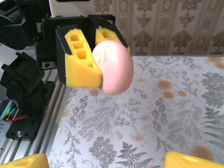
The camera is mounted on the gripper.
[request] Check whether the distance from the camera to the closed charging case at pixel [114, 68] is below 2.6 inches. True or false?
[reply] False.
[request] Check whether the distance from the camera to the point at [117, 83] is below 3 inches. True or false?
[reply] False.
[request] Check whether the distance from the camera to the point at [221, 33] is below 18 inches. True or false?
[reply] False.
